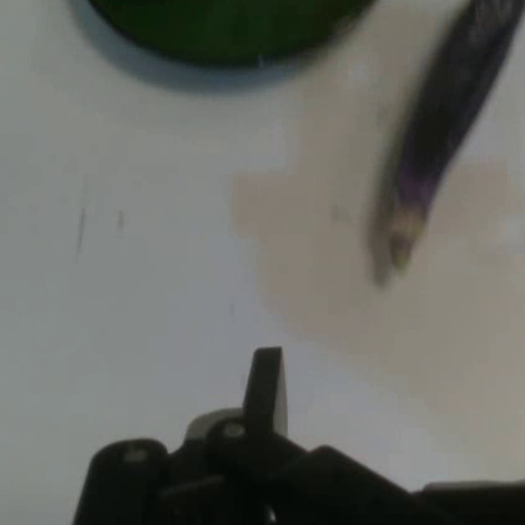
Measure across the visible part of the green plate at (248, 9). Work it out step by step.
True size ≈ 17.9 cm
Opposite edges: (90, 0), (372, 0)
Size in the image = 372 - 90 = 282 px
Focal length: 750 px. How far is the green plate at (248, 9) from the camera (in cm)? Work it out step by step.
Depth = focal length × true size / size in the image = 750 × 17.9 / 282 = 47.6 cm
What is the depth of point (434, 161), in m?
0.428
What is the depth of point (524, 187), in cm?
45.5
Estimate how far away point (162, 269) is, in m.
0.448
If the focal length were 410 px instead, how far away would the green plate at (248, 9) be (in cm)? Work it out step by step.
Depth = focal length × true size / size in the image = 410 × 17.9 / 282 = 26.0 cm
